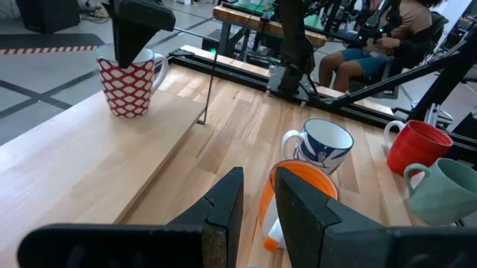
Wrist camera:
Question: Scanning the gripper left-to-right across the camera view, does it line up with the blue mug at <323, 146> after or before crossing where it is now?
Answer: after

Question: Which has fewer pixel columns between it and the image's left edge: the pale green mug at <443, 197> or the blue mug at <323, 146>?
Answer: the blue mug

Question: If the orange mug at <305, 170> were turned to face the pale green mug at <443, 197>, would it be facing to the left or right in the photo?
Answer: right

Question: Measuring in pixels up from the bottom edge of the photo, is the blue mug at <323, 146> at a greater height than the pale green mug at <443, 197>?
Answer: yes

